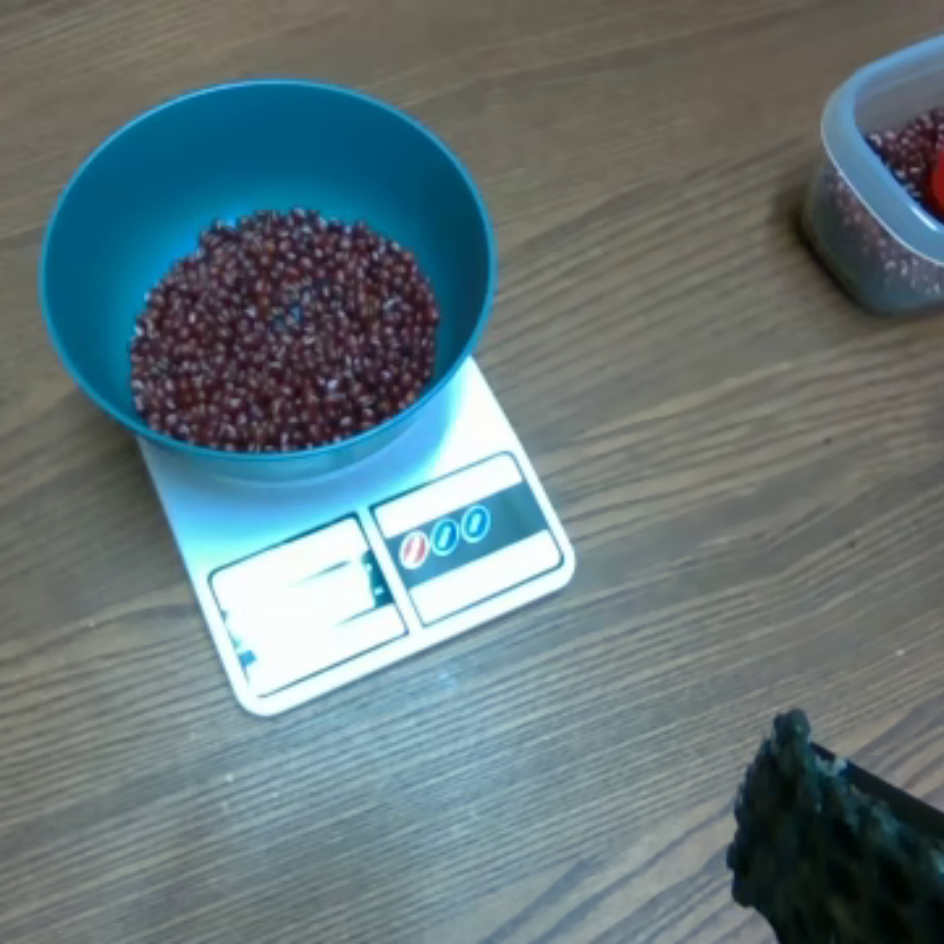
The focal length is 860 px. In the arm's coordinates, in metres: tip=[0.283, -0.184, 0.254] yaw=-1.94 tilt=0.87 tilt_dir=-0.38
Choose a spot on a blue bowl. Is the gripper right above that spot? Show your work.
Blue bowl: at (274, 145)
Where the gripper would land: (337, 830)
Gap right in the picture ≈ -0.034 m
Gap up in the picture ≈ 0.269 m
Picture right, in the arm's axes = (cos(yaw), sin(yaw)) = (cos(-1.94), sin(-1.94)) = (-0.361, -0.933)
Picture up, in the arm's axes = (-sin(yaw), cos(yaw)) = (0.933, -0.361)
Move = gap right × picture right + gap up × picture up = -0.034 × (-0.361, -0.933) + 0.269 × (0.933, -0.361) = (0.263, -0.065) m
Goal = tip + move = (0.283, -0.184) + (0.263, -0.065) = (0.546, -0.249) m
Length of the move = √(0.263² + (-0.065)²) = 0.271 m
Lined up (within 0.02 m)? 0.271 ≥ 0.02, so no
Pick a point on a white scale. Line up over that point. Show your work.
White scale: at (297, 591)
Where the gripper would land: (337, 830)
Gap right in the picture ≈ -0.019 m
Gap up in the picture ≈ 0.090 m
Picture right, in the arm's axes = (cos(yaw), sin(yaw)) = (cos(-1.94), sin(-1.94)) = (-0.361, -0.933)
Picture up, in the arm's axes = (-sin(yaw), cos(yaw)) = (0.933, -0.361)
Move = gap right × picture right + gap up × picture up = -0.019 × (-0.361, -0.933) + 0.090 × (0.933, -0.361) = (0.091, -0.015) m
Goal = tip + move = (0.283, -0.184) + (0.091, -0.015) = (0.374, -0.199) m
Length of the move = √(0.091² + (-0.015)²) = 0.092 m
Lined up already (within 0.02 m)? 0.092 ≥ 0.02, so no
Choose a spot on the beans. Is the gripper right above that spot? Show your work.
Beans: at (281, 321)
Where the gripper would land: (337, 830)
Gap right in the picture ≈ -0.028 m
Gap up in the picture ≈ 0.200 m
Picture right, in the arm's axes = (cos(yaw), sin(yaw)) = (cos(-1.94), sin(-1.94)) = (-0.361, -0.933)
Picture up, in the arm's axes = (-sin(yaw), cos(yaw)) = (0.933, -0.361)
Move = gap right × picture right + gap up × picture up = -0.028 × (-0.361, -0.933) + 0.200 × (0.933, -0.361) = (0.197, -0.046) m
Goal = tip + move = (0.283, -0.184) + (0.197, -0.046) = (0.480, -0.230) m
Length of the move = √(0.197² + (-0.046)²) = 0.202 m
Lined up (within 0.02 m)? 0.202 ≥ 0.02, so no
